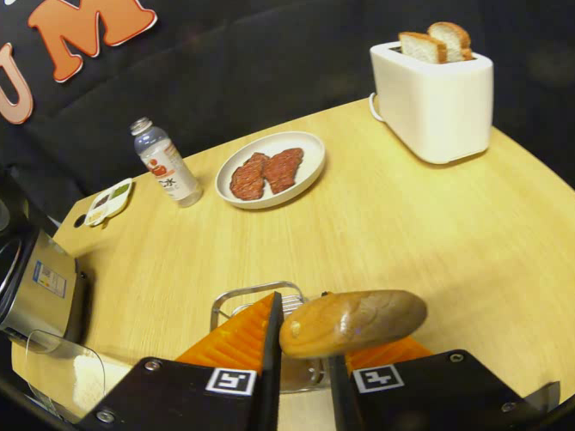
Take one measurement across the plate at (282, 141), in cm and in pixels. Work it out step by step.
True size: about 19.5 cm
Edges: (219, 193), (324, 148)
Size in pixels = sqrt((324 - 219)^2 + (193 - 148)^2) = 114 px
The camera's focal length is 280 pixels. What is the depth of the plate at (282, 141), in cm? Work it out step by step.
Distance from the camera = focal length * true size / size in pixels = 280 * 19.5 / 114 = 47.9 cm
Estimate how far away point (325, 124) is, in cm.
55.9
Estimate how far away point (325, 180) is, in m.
0.408
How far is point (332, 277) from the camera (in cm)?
27.0
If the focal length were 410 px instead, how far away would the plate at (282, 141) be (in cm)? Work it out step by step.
Distance from the camera = focal length * true size / size in pixels = 410 * 19.5 / 114 = 70.1 cm
